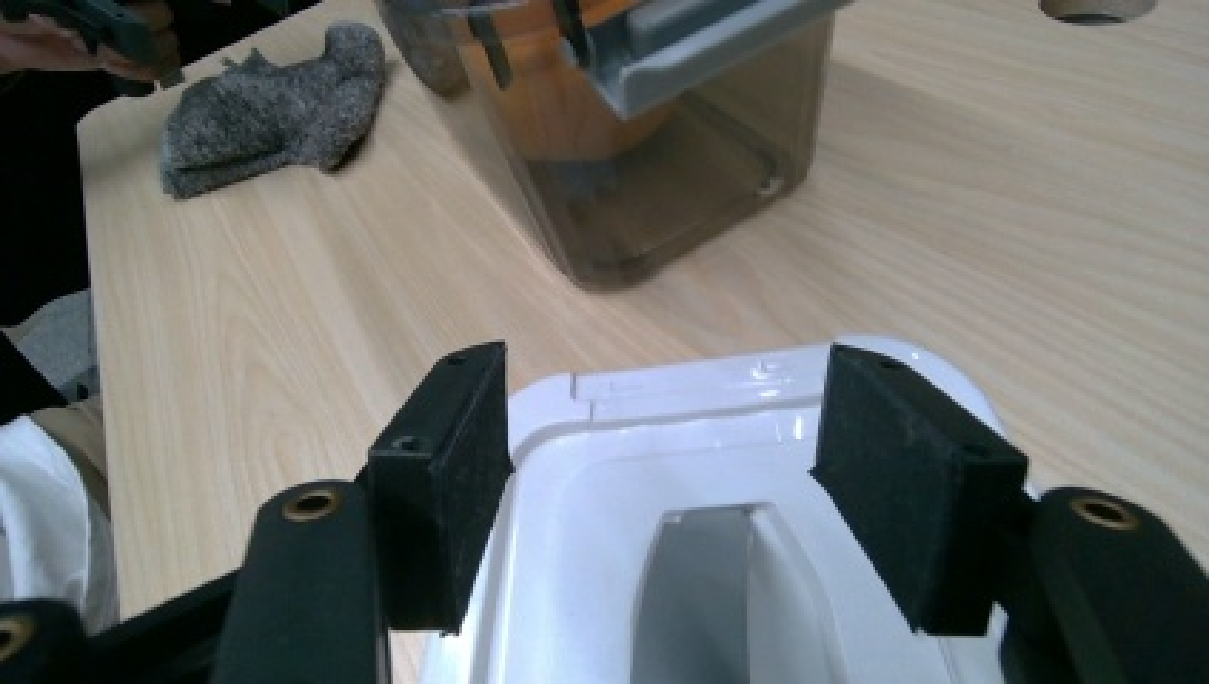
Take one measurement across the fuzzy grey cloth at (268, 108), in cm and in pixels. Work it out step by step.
True size ~ 13.4 cm
Endpoints: (166, 129), (381, 87)
Apparent size = sqrt((381 - 166)**2 + (129 - 87)**2) = 219 px
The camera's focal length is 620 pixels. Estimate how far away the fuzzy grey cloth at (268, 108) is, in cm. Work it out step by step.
Distance from the camera = focal length * true size / apparent size = 620 * 13.4 / 219 = 37.9 cm
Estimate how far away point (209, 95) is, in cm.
38.6
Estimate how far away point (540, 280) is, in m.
0.279
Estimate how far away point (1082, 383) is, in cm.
19.3
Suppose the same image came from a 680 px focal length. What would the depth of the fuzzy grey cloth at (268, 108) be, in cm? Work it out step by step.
Distance from the camera = focal length * true size / apparent size = 680 * 13.4 / 219 = 41.6 cm
